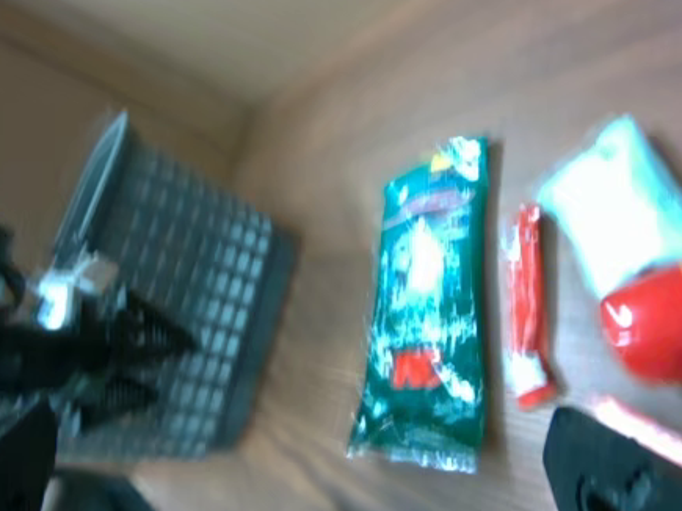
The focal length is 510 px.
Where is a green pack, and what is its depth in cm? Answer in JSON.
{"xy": [419, 420], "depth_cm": 41.9}
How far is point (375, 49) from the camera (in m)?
0.73
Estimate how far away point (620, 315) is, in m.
0.27
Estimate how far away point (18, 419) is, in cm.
8.3
